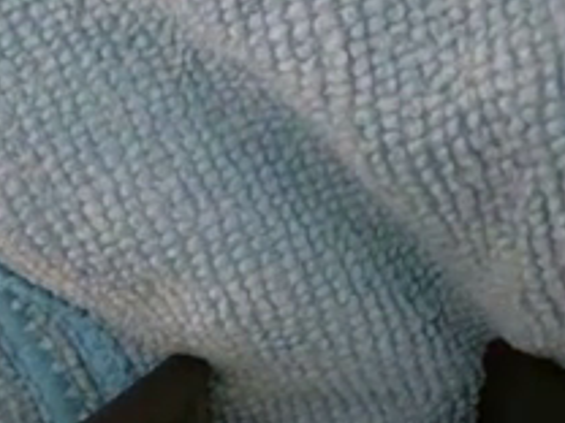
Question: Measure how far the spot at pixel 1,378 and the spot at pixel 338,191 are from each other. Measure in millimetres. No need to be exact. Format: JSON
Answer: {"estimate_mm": 47}

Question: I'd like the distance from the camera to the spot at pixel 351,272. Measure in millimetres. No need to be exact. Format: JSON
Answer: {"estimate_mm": 94}

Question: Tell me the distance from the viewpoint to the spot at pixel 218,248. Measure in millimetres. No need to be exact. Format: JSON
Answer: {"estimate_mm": 93}

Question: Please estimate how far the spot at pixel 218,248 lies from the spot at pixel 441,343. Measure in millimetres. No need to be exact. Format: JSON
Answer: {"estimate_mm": 26}

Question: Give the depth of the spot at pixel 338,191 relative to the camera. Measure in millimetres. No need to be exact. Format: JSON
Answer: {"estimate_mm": 93}

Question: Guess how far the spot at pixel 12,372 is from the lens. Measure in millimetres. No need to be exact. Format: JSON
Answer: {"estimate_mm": 104}

